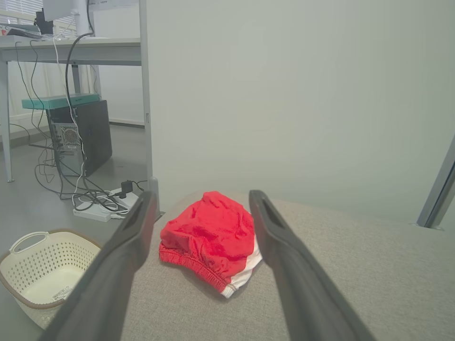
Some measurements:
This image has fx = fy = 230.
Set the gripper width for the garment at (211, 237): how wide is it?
I'd estimate 15.2 cm.
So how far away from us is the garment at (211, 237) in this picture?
Roughly 35.9 cm.
